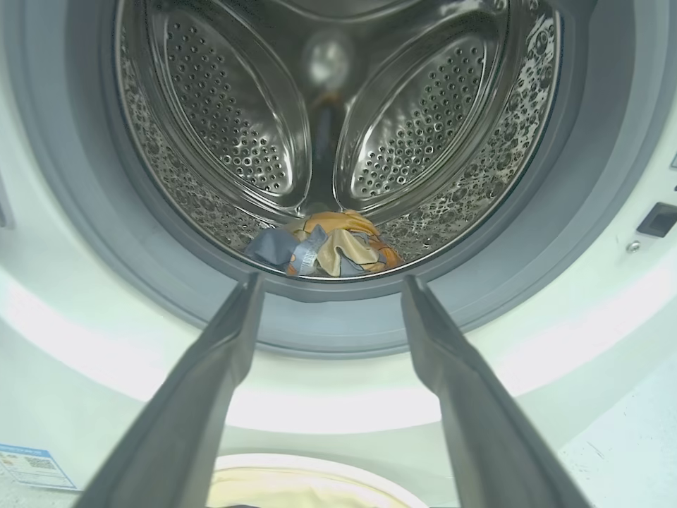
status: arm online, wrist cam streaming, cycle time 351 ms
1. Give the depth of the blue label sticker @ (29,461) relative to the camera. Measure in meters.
0.343 m.
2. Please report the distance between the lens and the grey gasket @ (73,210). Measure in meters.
0.191 m.
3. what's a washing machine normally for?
washing clothes
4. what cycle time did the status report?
The reported cycle time is 351 ms.
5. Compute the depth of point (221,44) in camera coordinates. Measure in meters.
0.417 m.
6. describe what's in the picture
A robot gripper is pointed at an open front-load washing machine with a small pile of blue, tan and orange cloth at the bottom of its metal drum.
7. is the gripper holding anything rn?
No, the jaws are open with nothing between them.
